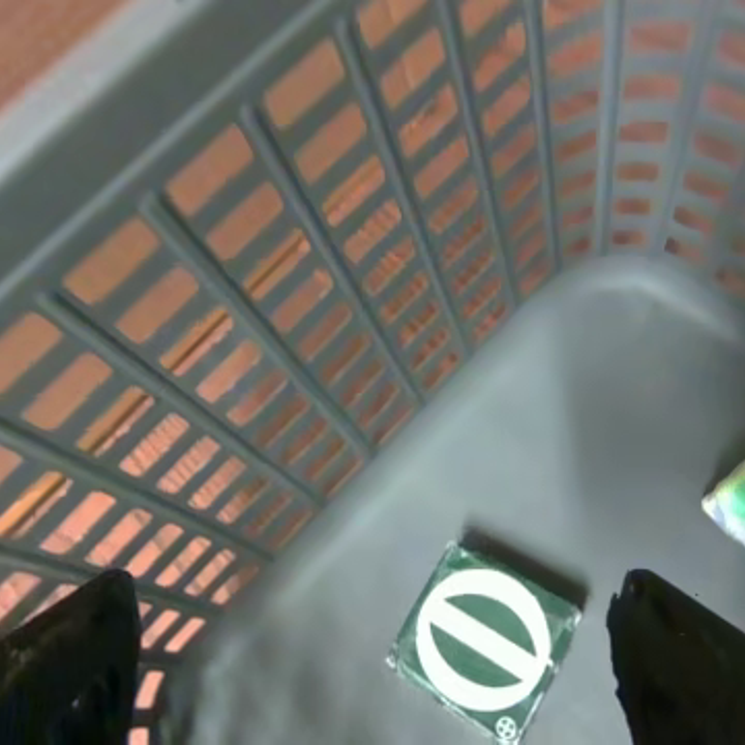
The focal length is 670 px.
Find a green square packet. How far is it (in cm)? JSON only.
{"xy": [485, 636], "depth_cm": 28.5}
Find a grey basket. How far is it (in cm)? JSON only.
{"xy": [321, 311], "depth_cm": 25.1}
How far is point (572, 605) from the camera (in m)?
0.285
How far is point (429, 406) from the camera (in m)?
0.349
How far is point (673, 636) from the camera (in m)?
0.075
